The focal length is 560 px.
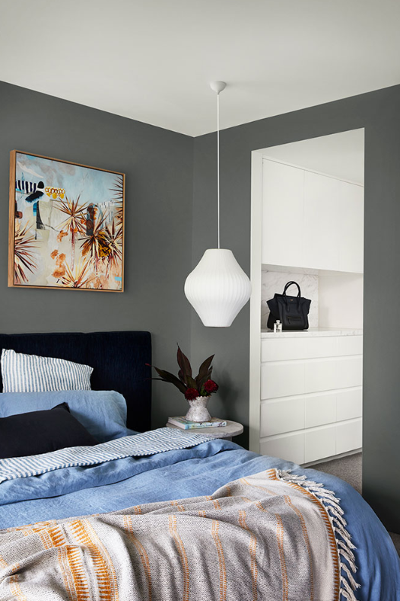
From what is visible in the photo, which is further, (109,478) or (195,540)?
(109,478)

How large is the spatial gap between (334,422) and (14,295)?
285 cm

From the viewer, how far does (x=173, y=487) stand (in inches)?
85.5

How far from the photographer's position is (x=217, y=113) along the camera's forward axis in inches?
147

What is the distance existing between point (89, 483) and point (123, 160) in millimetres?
2404

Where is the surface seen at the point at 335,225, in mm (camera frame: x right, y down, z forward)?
(1188, -659, 4889)

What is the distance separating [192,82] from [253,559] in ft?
8.55

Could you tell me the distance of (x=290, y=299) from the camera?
15.1 ft

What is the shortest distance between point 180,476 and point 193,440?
0.43m

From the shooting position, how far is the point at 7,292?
3.30 meters

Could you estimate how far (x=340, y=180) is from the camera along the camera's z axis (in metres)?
4.92

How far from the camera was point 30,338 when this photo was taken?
3.33 m

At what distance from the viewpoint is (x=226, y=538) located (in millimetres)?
1609

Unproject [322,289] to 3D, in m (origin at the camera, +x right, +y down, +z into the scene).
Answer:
(1.21, -0.11, 5.54)

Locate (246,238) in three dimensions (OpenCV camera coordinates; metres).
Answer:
(0.34, -0.45, 4.03)

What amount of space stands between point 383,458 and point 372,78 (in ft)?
7.28

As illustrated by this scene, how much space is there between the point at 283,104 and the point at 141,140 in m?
1.04

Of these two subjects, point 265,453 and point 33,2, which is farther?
point 265,453

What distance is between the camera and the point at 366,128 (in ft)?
11.2

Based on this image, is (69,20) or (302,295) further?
(302,295)

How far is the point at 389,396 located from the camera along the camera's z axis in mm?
3334

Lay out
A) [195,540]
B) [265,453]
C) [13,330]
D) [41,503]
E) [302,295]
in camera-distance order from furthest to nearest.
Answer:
[302,295], [265,453], [13,330], [41,503], [195,540]

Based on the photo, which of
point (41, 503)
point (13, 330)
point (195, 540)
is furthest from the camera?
point (13, 330)
